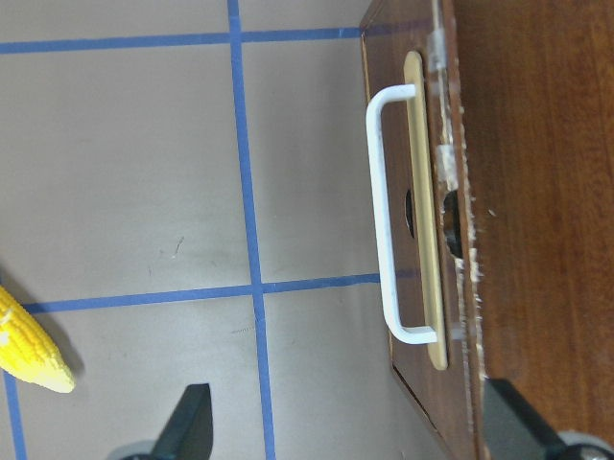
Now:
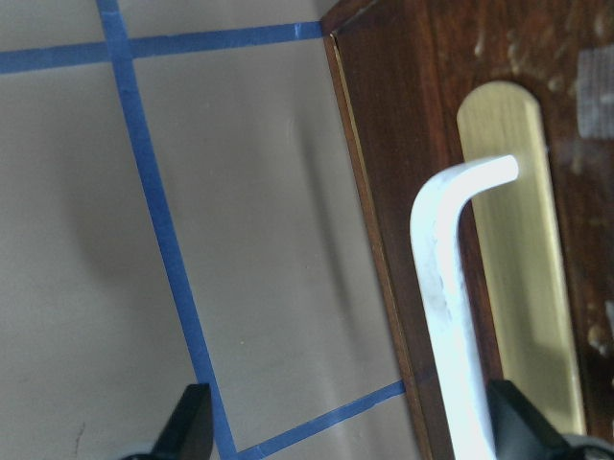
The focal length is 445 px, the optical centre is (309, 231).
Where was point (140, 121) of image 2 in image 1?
[240, 77]
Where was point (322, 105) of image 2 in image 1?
[350, 80]
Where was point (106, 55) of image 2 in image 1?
[228, 39]
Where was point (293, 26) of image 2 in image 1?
[338, 29]
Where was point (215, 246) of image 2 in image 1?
[269, 155]
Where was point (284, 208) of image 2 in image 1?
[315, 140]
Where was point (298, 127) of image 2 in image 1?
[332, 92]
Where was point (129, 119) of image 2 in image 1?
[234, 75]
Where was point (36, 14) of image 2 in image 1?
[198, 16]
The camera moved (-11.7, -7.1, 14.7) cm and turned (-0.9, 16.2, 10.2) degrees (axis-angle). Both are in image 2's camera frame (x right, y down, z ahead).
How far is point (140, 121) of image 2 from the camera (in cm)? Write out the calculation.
Same point in image 1: (240, 77)
Lens distortion: small
Without the rotation = (240, 77) rotated by (0.9, -16.2, -10.2) degrees = (70, 81)
Parallax in x = 70 - 140 = -70 px
Pixels from centre = 70 - 309 = -239 px
Depth = (focal length × move right - pixels from centre × move ahead) / parallax = (445 × (-11.7) - (-239) × 14.7) / (-70) = (-5206.5 - (-3513.3)) / (-70) = -1693.2 / (-70) = 24.2 cm
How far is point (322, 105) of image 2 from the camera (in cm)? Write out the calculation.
Same point in image 1: (350, 80)
Lens distortion: small
Without the rotation = (350, 80) rotated by (0.9, -16.2, -10.2) degrees = (194, 75)
Parallax in x = 194 - 322 = -128 px
Pixels from centre = 194 - 309 = -115 px
Depth = (focal length × move right - pixels from centre × move ahead) / parallax = (445 × (-11.7) - (-115) × 14.7) / (-128) = (-5206.5 - (-1690.5)) / (-128) = -3516 / (-128) = 27.5 cm
